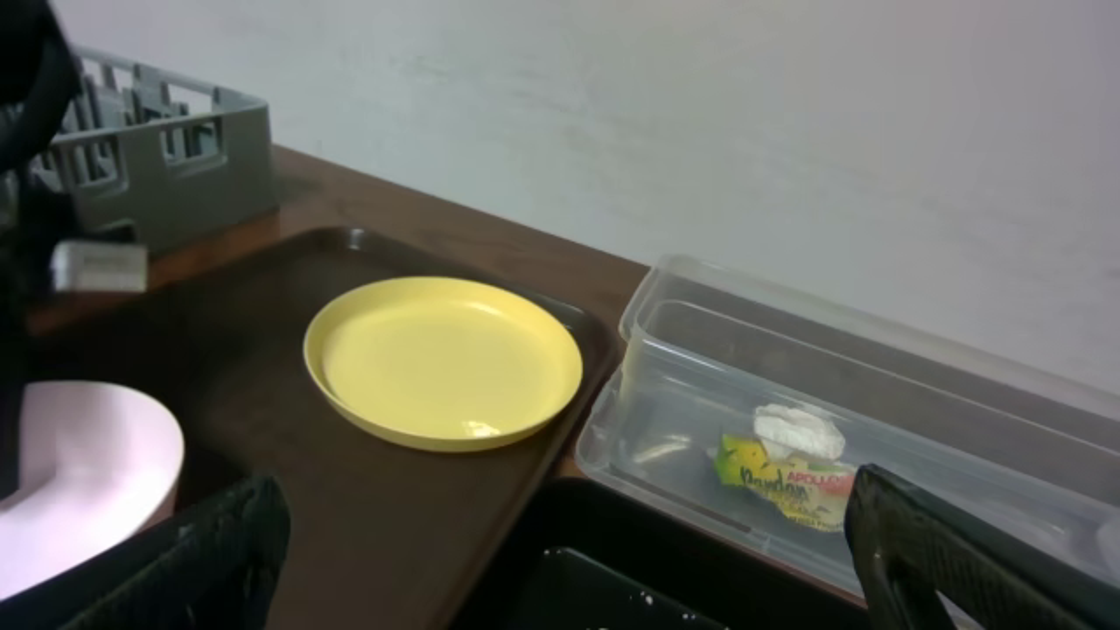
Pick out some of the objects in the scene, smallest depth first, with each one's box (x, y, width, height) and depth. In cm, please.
pink bowl: [0, 382, 184, 216]; 25.4 cm
brown tray: [32, 229, 586, 399]; 27.6 cm
black tray: [452, 480, 418, 150]; 28.5 cm
yellow green snack wrapper: [714, 434, 142, 98]; 33.1 cm
crumpled white tissue: [754, 404, 91, 56]; 34.9 cm
clear plastic container: [578, 256, 542, 339]; 35.5 cm
yellow plate: [304, 276, 279, 176]; 39.4 cm
gray plastic basket: [32, 47, 244, 205]; 45.4 cm

